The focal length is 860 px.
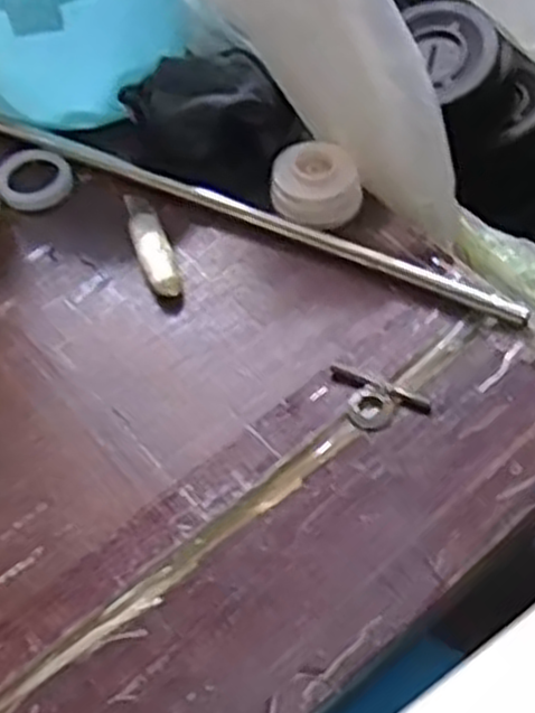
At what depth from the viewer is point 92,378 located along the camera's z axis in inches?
23.47

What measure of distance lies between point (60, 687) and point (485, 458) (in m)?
0.291

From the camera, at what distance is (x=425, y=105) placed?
2.192ft

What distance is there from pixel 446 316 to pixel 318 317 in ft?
0.297

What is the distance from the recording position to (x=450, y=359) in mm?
590

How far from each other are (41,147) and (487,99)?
0.425m

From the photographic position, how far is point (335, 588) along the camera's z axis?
1.617ft

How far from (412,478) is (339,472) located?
46 mm

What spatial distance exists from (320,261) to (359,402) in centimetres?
12.8

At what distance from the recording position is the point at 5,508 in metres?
0.543

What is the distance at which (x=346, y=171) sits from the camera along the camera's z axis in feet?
2.239

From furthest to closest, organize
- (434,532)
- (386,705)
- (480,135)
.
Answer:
1. (480,135)
2. (434,532)
3. (386,705)

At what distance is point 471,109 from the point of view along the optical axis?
87.7cm

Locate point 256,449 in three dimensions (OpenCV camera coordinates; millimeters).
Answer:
(-6, 61, 556)

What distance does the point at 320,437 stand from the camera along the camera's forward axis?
0.558 meters

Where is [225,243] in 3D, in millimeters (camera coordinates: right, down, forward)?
(-28, -80, 666)

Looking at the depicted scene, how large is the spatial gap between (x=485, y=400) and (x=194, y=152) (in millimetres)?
295

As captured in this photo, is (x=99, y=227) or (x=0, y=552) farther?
(x=99, y=227)

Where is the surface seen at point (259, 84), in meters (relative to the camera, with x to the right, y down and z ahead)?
(-0.003, -0.193, 0.671)

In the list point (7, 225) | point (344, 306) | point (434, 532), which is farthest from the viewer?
point (7, 225)

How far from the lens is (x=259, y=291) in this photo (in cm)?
63.8

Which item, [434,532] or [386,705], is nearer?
[386,705]

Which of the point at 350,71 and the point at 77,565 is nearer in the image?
the point at 77,565
